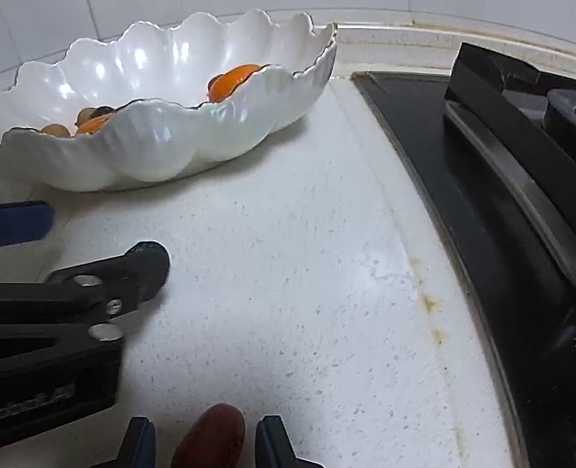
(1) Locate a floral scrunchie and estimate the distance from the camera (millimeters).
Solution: Not visible
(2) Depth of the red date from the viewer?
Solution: 108 millimetres
